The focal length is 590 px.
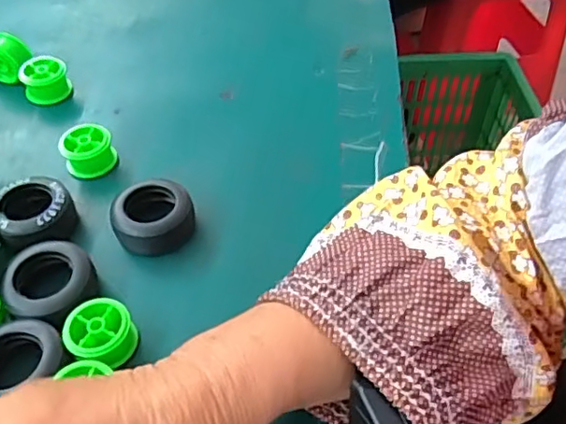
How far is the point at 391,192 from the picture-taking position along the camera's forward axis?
0.315 meters

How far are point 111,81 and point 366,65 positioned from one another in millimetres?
207

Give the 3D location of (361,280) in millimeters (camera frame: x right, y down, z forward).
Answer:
(36, 31, 267)

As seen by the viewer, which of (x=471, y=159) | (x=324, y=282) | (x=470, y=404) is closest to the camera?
(x=470, y=404)

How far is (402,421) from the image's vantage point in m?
0.237

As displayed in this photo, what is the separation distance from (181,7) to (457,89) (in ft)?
1.934

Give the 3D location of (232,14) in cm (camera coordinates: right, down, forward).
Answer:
(-4.8, -18.7, 56.0)

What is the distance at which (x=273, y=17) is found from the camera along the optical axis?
55.5 cm

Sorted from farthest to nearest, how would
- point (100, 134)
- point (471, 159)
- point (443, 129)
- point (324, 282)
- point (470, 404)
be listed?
point (443, 129) > point (100, 134) > point (471, 159) > point (324, 282) > point (470, 404)

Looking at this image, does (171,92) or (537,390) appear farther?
(171,92)

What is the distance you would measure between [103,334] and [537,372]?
0.215 m

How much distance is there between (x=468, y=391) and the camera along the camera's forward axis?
24.7 centimetres

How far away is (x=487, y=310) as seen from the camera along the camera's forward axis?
0.247 metres

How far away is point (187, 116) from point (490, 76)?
695 millimetres

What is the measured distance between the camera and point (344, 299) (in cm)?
26.4

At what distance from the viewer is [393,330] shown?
25.4 cm

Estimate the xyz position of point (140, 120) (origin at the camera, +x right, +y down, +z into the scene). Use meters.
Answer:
(-0.107, -0.069, 0.452)

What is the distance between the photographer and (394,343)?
253 millimetres

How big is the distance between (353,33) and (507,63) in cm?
53.7

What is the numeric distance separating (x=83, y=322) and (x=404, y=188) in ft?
0.604

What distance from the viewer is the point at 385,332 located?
0.255 m

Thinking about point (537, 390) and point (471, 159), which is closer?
point (537, 390)

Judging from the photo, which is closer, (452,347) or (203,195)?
(452,347)
